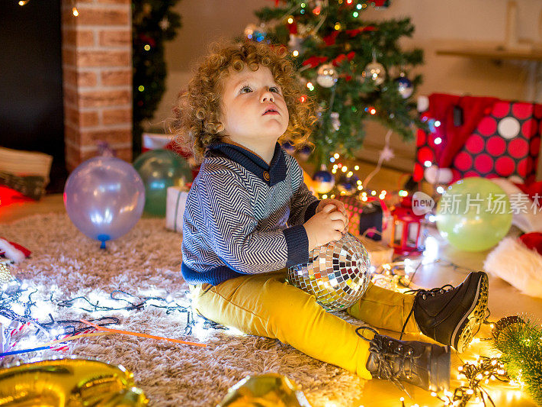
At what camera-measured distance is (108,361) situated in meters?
1.29

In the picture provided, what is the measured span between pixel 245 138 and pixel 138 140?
1953mm

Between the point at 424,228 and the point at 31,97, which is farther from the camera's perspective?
the point at 31,97

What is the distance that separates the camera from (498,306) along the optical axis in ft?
5.46

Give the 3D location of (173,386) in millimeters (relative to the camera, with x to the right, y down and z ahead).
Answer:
(-197, 368, 1204)

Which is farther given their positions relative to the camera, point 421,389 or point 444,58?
point 444,58

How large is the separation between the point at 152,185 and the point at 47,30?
1.18 meters

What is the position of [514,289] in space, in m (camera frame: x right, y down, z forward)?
(0.74, 0.26, 1.79)

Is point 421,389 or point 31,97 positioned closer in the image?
point 421,389

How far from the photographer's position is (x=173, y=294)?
1658 millimetres

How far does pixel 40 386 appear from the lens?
3.31 ft

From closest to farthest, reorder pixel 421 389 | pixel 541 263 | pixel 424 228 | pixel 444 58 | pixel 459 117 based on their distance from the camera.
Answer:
pixel 421 389
pixel 541 263
pixel 424 228
pixel 459 117
pixel 444 58

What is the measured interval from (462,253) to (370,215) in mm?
359

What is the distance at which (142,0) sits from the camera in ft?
9.99

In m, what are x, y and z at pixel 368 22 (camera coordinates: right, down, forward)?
(0.41, -0.77, 2.53)

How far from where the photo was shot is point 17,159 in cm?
275

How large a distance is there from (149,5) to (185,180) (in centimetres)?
118

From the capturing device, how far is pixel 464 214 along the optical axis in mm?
1978

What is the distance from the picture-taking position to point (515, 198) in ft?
7.38

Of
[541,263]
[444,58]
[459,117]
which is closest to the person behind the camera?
[541,263]

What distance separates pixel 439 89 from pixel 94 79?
6.75 feet

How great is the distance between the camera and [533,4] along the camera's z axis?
308cm

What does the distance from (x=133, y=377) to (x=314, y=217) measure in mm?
532
